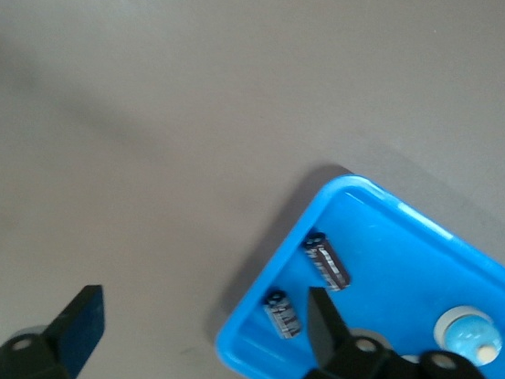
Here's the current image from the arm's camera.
Question: Does moving the bell a short way to the left in the image take it farther from the capacitors?
Answer: No.

Question: If we cropped this photo down to only its right half, would the bell still be in it?
Answer: Yes.

